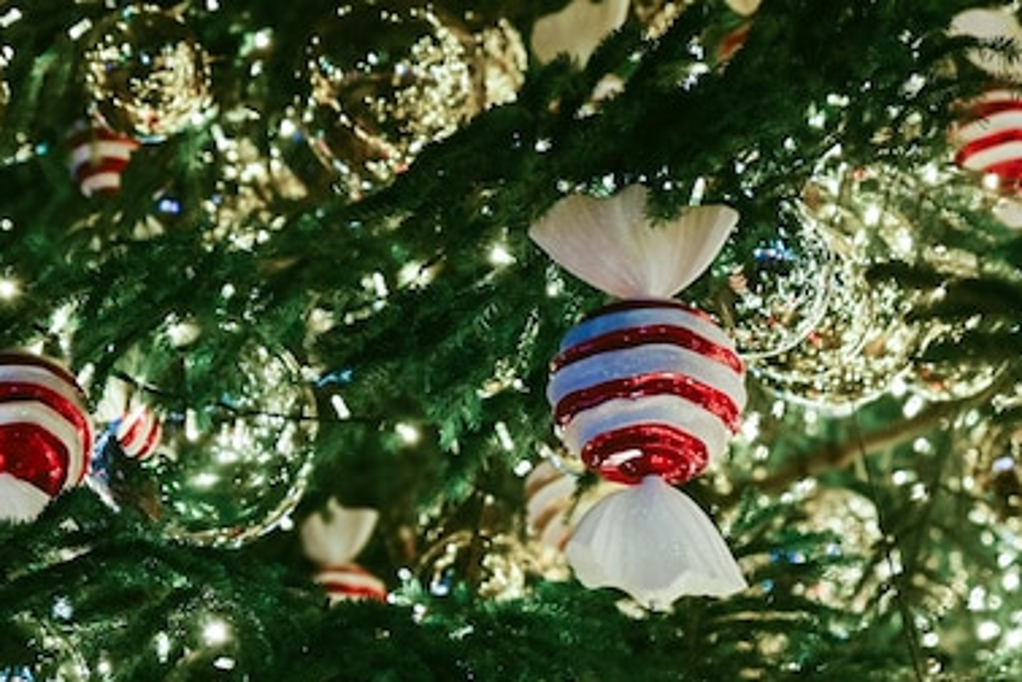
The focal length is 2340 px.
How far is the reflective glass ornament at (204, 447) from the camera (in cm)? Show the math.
Endpoints: (95, 447), (314, 447)
True span ≈ 25.4 cm
Span in the image = 314 − 95 = 219 px
Depth = focal length × true span ÷ span in the image = 2340 × 25.4 ÷ 219 = 271.4 cm
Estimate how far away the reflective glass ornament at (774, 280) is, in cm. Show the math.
Endpoints: (722, 328), (830, 234)
True span ≈ 17.1 cm
Span in the image = √((830 − 722)² + (328 − 234)²) = 143 px
Depth = focal length × true span ÷ span in the image = 2340 × 17.1 ÷ 143 = 279.8 cm
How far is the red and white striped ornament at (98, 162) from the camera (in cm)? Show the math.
Endpoints: (96, 119), (96, 195)
True span ≈ 14.5 cm
Span in the image = 195 − 119 = 76 px
Depth = focal length × true span ÷ span in the image = 2340 × 14.5 ÷ 76 = 446.4 cm
